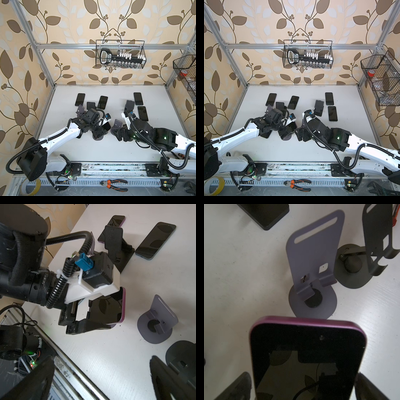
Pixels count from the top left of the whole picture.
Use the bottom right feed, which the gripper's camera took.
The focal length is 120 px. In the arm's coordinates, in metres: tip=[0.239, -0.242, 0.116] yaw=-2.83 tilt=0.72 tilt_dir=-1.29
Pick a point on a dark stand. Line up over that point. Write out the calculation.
Dark stand: pixel (373, 237)
Where the gripper would land: (301, 360)
Offset right in the image ~ 0.091 m
Offset up in the image ~ 0.145 m
Image right, in the arm's axes = (cos(yaw), sin(yaw)) = (cos(-2.83), sin(-2.83)) = (-0.952, -0.307)
Image up, in the arm's axes = (-sin(yaw), cos(yaw)) = (0.307, -0.952)
Move = offset right * image right + offset up * image up = 0.091 * (-0.952, -0.307) + 0.145 * (0.307, -0.952) = (-0.042, -0.166) m
Goal = tip + move = (0.239, -0.242) + (-0.042, -0.166) = (0.197, -0.408) m
Distance to move = sqrt((-0.042)**2 + (-0.166)**2) = 0.171 m
Lined up already (within 0.02 m)? 0.171 >= 0.02, so no
